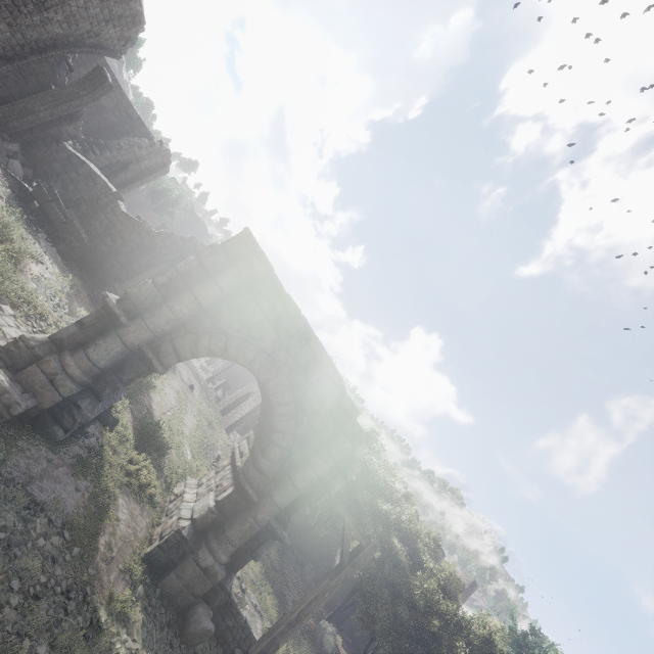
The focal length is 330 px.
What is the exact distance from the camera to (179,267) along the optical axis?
8.24 metres

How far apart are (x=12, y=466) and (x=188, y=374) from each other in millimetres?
25062

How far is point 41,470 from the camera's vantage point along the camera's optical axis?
646 cm

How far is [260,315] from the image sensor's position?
893 cm

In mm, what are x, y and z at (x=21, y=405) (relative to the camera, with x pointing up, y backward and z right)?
(-1505, -6297, -5874)

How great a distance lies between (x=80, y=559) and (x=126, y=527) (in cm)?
158

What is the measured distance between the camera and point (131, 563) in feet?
23.8

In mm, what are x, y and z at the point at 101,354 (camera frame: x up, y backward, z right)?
(-613, -7402, -5101)

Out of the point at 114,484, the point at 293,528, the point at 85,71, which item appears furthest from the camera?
the point at 85,71

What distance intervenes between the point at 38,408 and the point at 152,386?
8322mm

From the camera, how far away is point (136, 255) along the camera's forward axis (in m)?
17.3

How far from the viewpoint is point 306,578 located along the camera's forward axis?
2531 centimetres

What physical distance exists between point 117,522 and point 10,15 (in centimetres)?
1591

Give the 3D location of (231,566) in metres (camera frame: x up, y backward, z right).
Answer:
(-6.27, -8.56, -2.50)

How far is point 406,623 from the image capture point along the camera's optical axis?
1542cm

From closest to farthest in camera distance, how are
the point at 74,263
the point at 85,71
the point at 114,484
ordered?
the point at 114,484 < the point at 74,263 < the point at 85,71

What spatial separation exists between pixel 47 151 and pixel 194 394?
57.6ft

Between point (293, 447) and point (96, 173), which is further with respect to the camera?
point (96, 173)

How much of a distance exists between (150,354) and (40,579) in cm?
426

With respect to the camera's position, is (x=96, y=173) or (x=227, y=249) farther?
(x=96, y=173)

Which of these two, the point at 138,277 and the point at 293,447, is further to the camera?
the point at 138,277

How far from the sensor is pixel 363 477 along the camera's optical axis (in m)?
17.4

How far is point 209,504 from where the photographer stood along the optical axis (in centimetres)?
850
